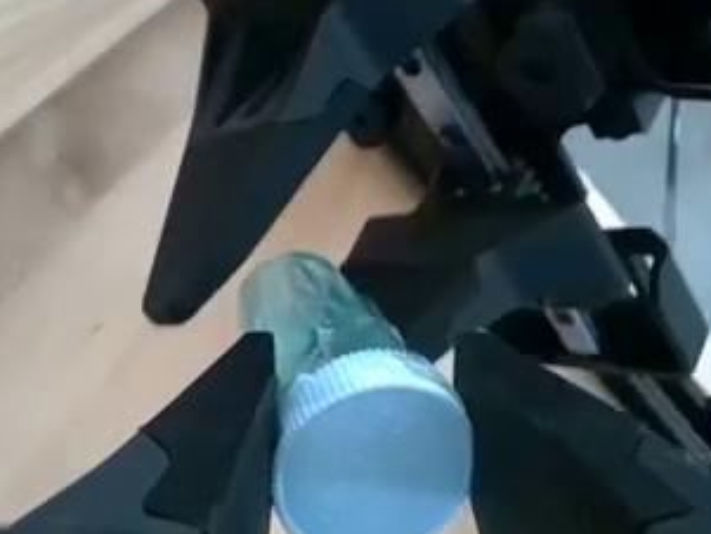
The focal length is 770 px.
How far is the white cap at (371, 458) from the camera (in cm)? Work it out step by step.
Physical span ~ 2.4 cm
Opposite edges: (275, 458), (471, 458)
Span in the image = 471 - 275 = 196 px
Depth = focal length * physical span / span in the image = 770 * 2.4 / 196 = 9.4 cm
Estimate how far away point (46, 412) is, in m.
0.276
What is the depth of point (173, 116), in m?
0.377
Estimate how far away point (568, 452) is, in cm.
7.1
